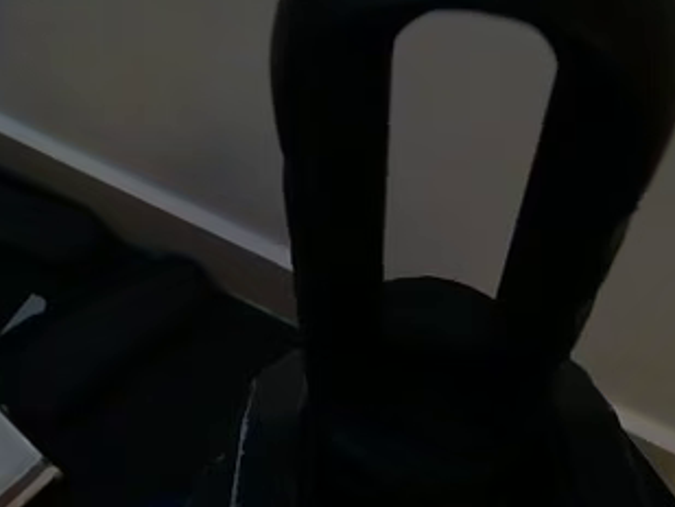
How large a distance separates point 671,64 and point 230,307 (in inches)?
29.23

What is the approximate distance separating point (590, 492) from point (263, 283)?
0.696 metres

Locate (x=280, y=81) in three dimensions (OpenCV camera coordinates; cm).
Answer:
(-0.4, -1.3, 6.5)

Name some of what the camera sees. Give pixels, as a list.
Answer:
- black looped handle (475, 121)

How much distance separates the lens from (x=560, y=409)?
7.9 centimetres

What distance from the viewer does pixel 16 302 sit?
777 mm

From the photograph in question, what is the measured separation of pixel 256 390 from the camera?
0.083m

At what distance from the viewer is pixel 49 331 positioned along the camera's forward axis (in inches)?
29.14

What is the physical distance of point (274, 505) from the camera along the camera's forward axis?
0.234ft

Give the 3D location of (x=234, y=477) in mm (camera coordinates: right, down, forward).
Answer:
(-9, 19, 74)

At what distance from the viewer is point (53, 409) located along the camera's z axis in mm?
710

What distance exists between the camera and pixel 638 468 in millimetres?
76

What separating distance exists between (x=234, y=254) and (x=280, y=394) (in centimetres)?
67.5

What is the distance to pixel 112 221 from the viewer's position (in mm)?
804
